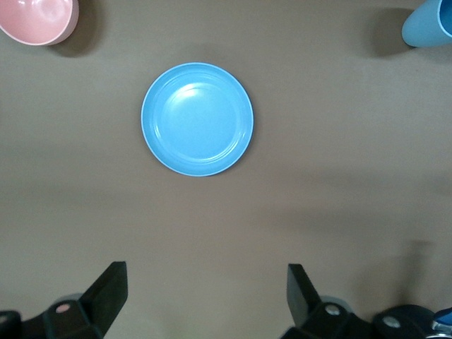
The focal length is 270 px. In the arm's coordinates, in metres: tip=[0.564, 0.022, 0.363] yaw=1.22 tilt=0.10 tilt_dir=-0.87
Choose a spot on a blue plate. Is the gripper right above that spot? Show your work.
Blue plate: pixel (196, 111)
Where the gripper would land: (228, 165)
Error right in the picture ≈ -0.056 m
Error up in the picture ≈ 0.099 m
Picture right, in the arm's axes = (cos(yaw), sin(yaw)) = (cos(1.22), sin(1.22)) = (0.344, 0.939)
Picture up, in the arm's axes = (-sin(yaw), cos(yaw)) = (-0.939, 0.344)
Move = error right × picture right + error up × picture up = -0.056 × (0.344, 0.939) + 0.099 × (-0.939, 0.344) = (-0.112, -0.019) m
Goal = tip + move = (0.564, 0.022) + (-0.112, -0.019) = (0.452, 0.003) m
Length of the move = √((-0.112)² + (-0.019)²) = 0.114 m
Lined up (within 0.02 m)? 0.114 ≥ 0.02, so no
